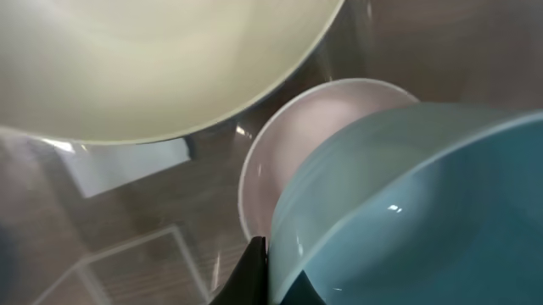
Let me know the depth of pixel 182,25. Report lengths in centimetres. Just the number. 15.5
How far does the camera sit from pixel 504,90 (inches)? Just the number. 8.5
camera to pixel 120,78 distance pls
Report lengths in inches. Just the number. 5.7
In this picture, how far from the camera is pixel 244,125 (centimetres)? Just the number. 18.9
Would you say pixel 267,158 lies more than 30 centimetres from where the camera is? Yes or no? no
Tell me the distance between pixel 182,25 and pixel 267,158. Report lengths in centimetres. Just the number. 9.5
